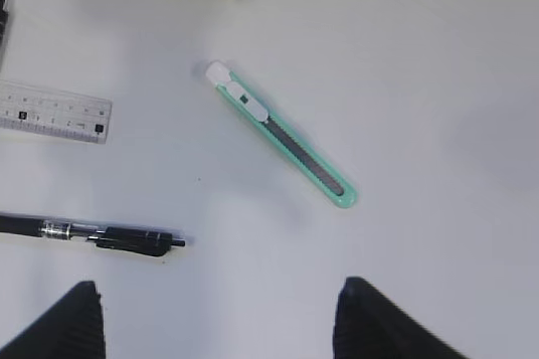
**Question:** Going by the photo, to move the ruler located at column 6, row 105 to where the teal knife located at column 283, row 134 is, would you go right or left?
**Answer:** right

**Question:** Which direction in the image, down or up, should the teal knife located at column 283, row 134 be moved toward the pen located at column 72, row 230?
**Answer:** down

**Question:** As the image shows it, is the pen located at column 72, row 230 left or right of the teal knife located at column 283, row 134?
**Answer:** left

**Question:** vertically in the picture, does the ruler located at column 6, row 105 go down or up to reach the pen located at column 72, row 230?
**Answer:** down

